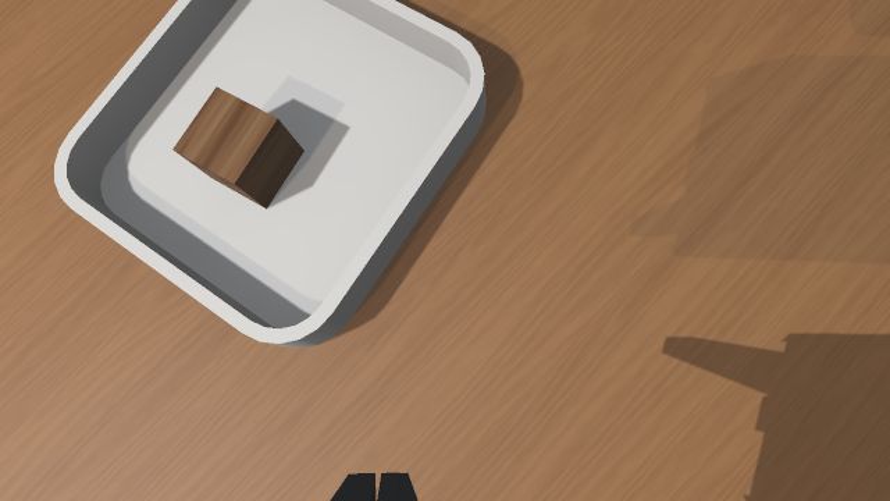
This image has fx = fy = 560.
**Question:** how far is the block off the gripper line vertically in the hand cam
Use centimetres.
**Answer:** up 5.1 cm

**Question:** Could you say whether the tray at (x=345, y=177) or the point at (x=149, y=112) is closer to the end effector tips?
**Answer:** the tray

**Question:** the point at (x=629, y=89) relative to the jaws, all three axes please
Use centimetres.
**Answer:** right 8.9 cm; up 7.3 cm; forward 15.4 cm

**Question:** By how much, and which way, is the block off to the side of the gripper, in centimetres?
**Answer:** left 6.2 cm

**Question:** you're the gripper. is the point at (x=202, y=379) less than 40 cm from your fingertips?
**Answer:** yep

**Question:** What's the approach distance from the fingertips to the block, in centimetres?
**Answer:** 12.6 cm

